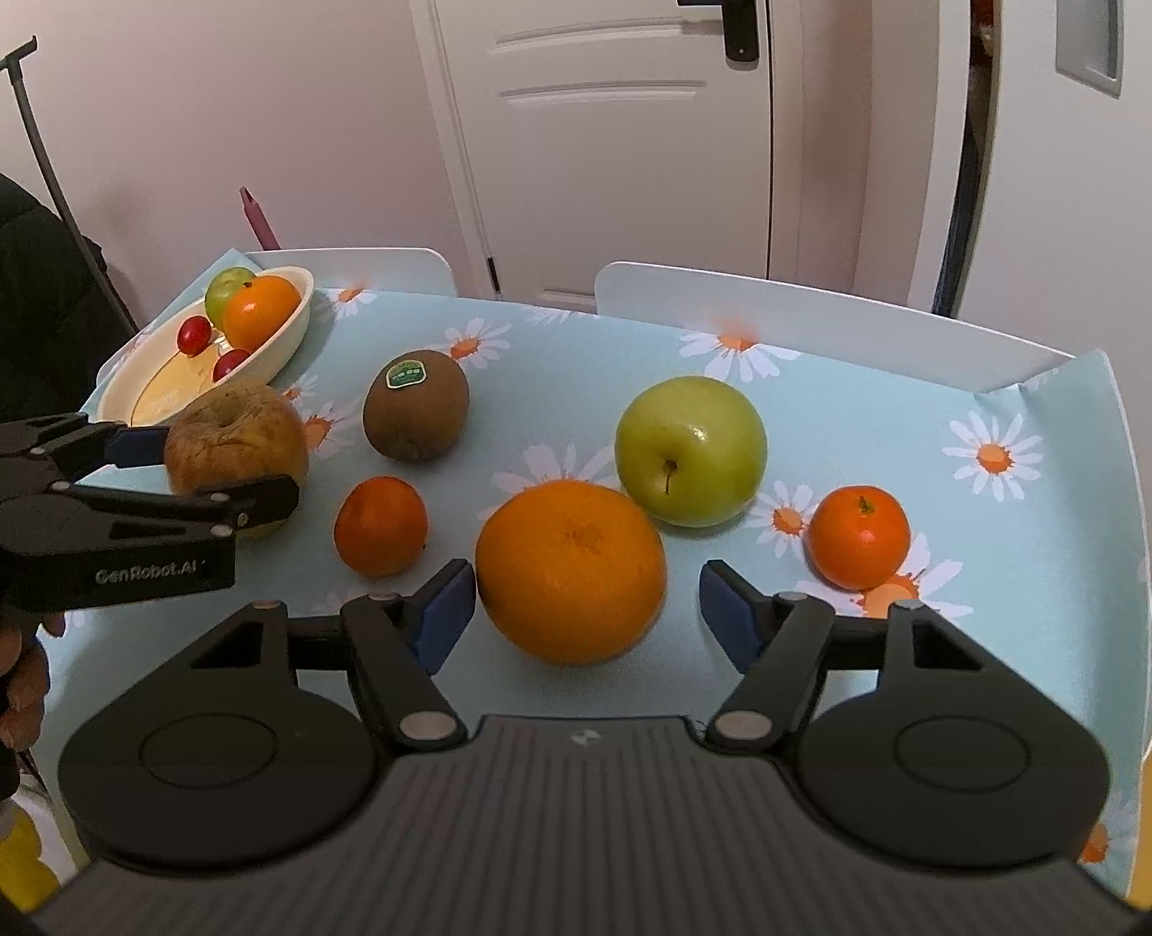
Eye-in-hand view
I'd like to know the distance between the large orange located at [569, 560] and the green apple located at [690, 440].
Answer: 58 mm
What's the green apple located at [690, 440]'s width?
Answer: 53 mm
What is the direct line distance between the kiwi located at [417, 401] and the light blue daisy-print cloth located at [1014, 485]?
Answer: 271 mm
